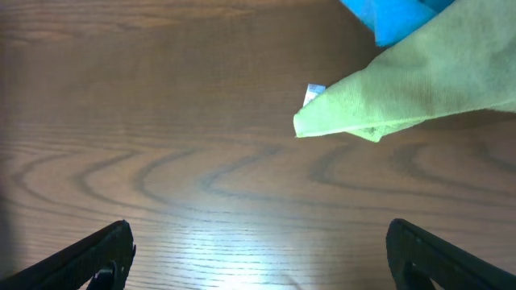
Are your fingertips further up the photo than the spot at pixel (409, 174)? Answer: No.
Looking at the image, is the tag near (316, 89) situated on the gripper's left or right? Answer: Easy: right.
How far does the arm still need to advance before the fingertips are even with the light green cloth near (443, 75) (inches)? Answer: About 6.8 in, forward only.
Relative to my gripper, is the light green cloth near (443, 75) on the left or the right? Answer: Right!
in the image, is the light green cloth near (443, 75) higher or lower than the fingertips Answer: The light green cloth near (443, 75) is higher in the image.
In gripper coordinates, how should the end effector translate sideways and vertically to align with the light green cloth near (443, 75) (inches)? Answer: The gripper should go 6.8 in right and 1.2 in up.
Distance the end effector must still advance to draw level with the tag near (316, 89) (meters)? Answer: Still 0.242 m.
